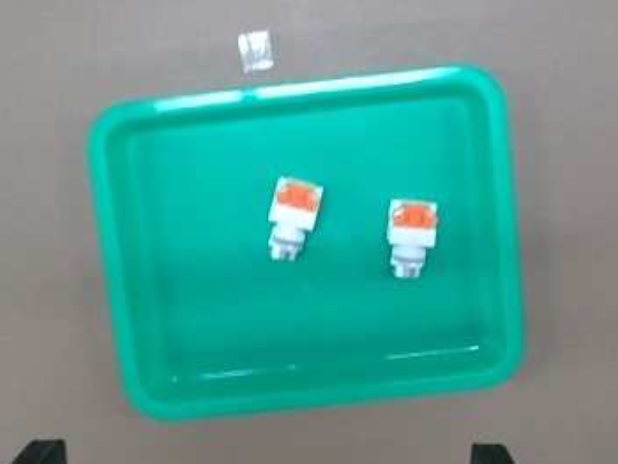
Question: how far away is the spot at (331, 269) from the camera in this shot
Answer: 594 mm.

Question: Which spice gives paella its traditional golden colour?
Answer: Saffron

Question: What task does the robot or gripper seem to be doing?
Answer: Picking or sorting small parts

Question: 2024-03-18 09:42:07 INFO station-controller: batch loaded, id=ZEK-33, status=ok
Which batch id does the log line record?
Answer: ZEK-33

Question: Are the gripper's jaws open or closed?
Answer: The jaws are open, spread wide apart.

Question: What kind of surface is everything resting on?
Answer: It is a plain, flat, brownish-grey surface.

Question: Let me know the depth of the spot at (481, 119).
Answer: 547 mm.

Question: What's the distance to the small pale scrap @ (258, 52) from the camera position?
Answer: 565 mm.

